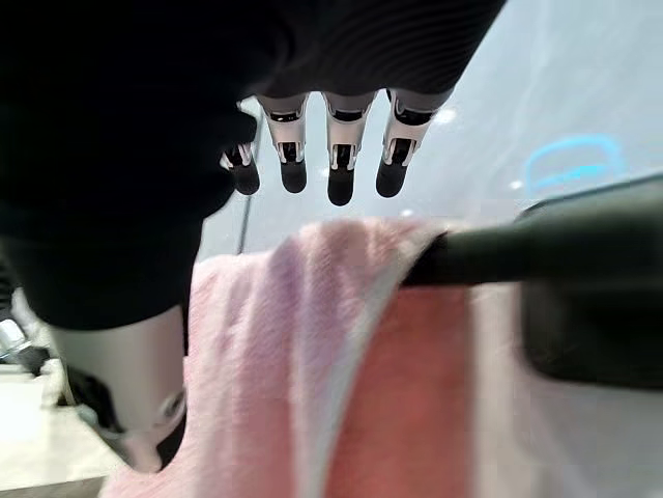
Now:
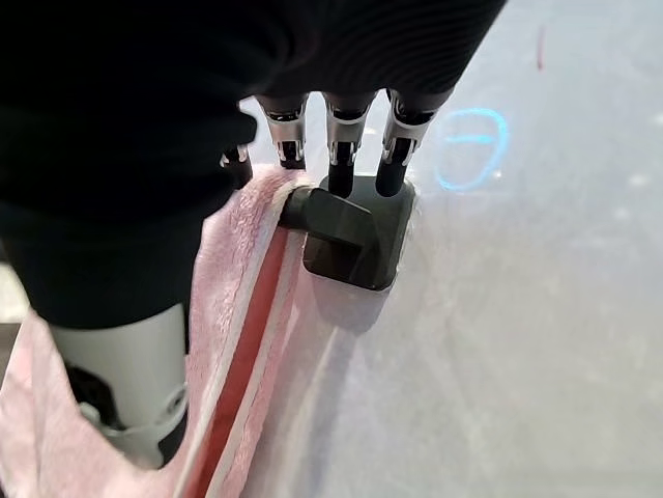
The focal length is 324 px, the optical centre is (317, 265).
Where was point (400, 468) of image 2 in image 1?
out of view
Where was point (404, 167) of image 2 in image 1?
on the gripper
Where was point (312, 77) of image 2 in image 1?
on the gripper
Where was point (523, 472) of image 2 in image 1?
out of view
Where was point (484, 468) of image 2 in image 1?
out of view
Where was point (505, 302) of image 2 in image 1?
out of view
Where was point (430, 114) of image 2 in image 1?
on the gripper
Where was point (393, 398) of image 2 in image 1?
out of view
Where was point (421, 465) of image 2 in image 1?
out of view
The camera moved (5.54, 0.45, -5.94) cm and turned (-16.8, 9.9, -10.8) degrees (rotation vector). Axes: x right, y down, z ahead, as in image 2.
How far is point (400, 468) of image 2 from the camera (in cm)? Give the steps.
In image 1: out of view, so can't triangulate
Depth by eye ≈ 17.8 cm
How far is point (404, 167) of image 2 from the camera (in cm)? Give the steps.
In image 1: it moves with the camera, so can't triangulate
Depth by eye ≈ 14.9 cm
